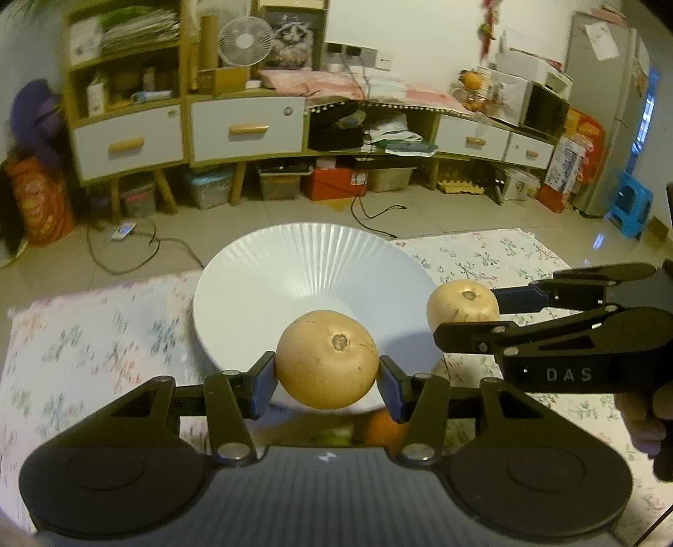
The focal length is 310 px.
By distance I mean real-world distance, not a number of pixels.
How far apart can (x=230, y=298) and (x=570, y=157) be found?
1939 mm

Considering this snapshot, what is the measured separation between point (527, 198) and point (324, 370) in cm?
192.4

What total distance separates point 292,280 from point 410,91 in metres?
1.092

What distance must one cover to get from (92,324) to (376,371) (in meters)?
0.270

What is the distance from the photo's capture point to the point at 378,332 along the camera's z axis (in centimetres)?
26.7

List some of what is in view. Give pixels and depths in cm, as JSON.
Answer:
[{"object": "green fruit", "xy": [337, 436], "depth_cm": 20.3}, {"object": "white bowl", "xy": [295, 269], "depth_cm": 30.8}, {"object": "pear", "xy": [327, 360], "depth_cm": 13.4}]

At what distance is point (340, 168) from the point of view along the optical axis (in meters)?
1.084

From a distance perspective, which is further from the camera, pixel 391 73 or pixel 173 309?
pixel 391 73

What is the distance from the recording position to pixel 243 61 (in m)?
0.807

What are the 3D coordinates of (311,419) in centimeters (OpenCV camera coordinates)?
(-1.1, 9.3, 20.8)

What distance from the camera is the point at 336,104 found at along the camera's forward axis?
0.904 meters

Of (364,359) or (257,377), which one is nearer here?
(257,377)

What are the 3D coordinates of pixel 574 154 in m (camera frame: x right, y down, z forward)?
(1.407, -0.756, 1.235)

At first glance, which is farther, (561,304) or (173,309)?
(173,309)

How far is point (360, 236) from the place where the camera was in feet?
1.074

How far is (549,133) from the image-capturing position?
1243mm

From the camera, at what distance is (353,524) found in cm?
3.9

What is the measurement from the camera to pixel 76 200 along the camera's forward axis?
0.879 m
